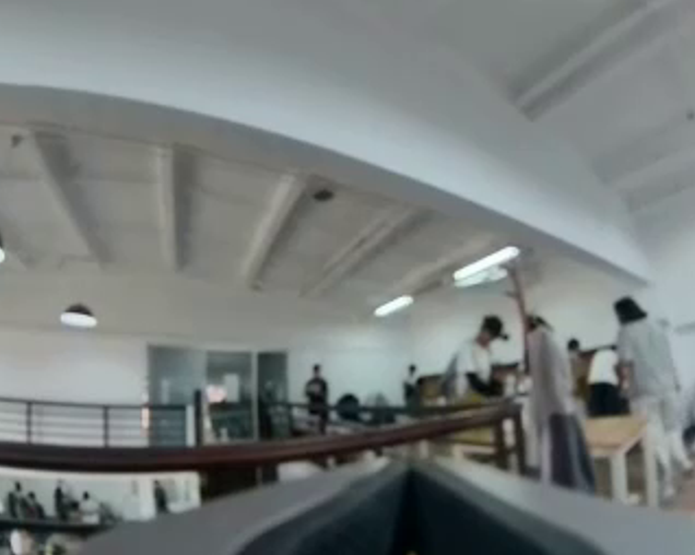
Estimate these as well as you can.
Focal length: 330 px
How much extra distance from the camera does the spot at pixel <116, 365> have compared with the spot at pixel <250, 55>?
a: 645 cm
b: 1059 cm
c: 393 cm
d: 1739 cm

c

